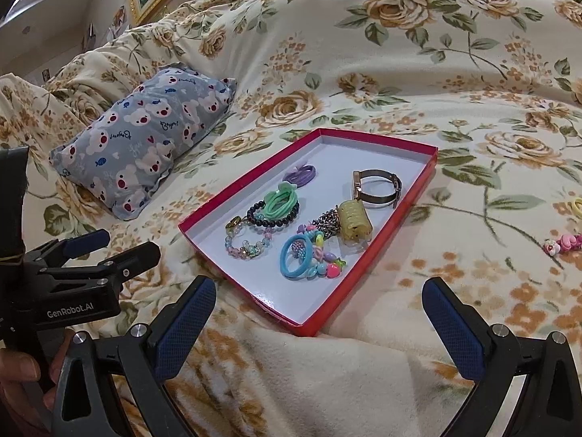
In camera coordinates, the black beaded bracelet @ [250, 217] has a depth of 11.2 inches.
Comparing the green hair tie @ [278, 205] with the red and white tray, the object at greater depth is the green hair tie.
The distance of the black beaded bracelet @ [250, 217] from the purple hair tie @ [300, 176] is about 4.0 inches.
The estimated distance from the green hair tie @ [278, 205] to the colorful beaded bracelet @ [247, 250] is 3.1 inches.
